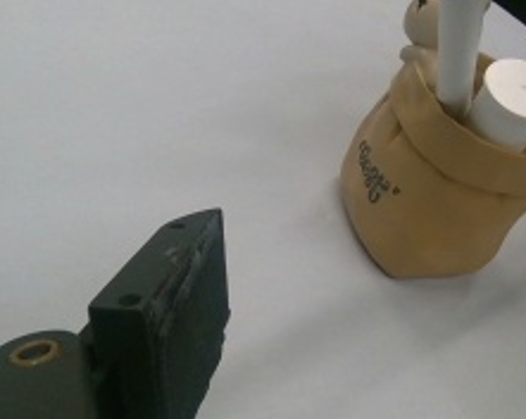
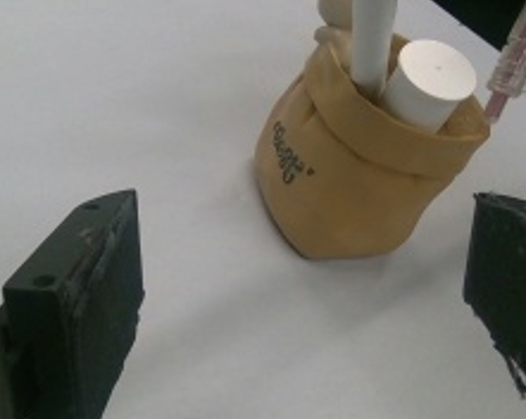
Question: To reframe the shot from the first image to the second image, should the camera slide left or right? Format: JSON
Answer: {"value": "right"}

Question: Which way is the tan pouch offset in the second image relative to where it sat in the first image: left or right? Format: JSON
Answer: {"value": "left"}

